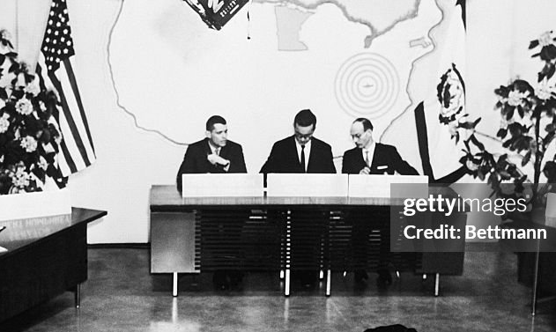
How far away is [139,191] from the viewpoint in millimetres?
8460

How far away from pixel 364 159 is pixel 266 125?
1290 mm

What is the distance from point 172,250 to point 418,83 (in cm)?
311

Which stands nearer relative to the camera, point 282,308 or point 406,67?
point 282,308

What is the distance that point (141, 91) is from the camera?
829cm

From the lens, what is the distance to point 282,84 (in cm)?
835

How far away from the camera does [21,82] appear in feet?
26.4

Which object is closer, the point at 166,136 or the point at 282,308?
the point at 282,308

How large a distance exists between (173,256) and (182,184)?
1.96ft

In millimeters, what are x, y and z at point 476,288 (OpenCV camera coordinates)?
(1700, 1049, 7294)

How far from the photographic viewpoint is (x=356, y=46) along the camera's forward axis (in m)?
8.34

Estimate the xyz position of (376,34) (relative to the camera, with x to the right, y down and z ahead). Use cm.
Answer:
(97, -130, 832)

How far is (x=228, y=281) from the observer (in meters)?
7.18

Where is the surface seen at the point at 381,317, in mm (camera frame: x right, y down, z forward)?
(791, 1150, 6495)

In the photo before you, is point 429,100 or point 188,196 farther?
point 429,100

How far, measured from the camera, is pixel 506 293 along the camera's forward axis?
23.4 ft

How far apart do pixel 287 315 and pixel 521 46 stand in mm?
3811

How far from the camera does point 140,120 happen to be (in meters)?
8.33

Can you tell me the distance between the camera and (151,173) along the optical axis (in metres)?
8.43

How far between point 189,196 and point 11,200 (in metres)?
1.43

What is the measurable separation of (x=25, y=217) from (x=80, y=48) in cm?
243
